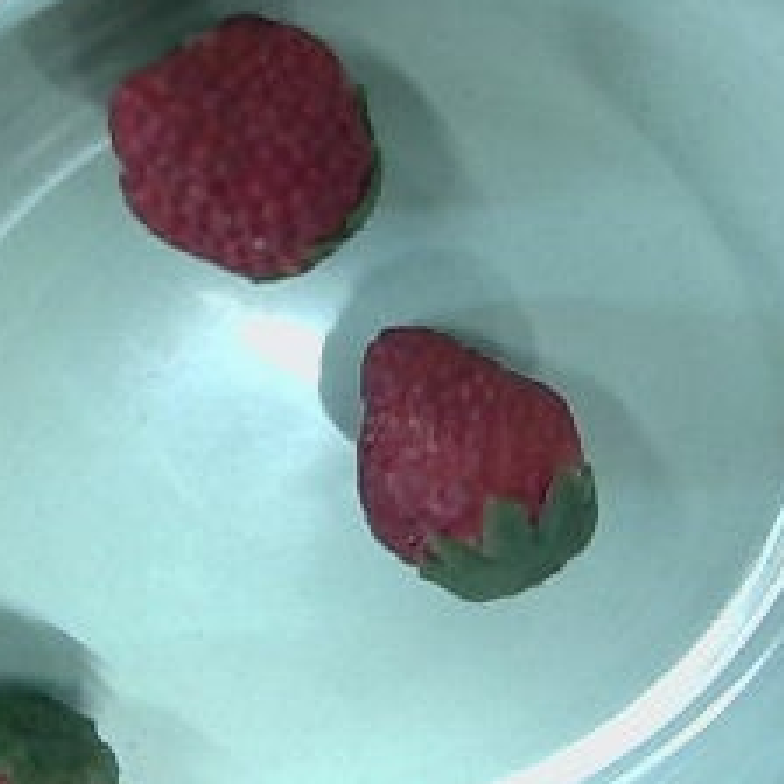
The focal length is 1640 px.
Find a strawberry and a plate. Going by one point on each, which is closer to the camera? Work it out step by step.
Strawberry: at (239, 131), depth ≈ 19.6 cm
Plate: at (691, 180), depth ≈ 22.7 cm
Depths: 19.6 < 22.7
Closer: strawberry
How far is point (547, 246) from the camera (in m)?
0.230
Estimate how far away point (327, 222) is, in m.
0.204
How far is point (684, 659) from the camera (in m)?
0.267
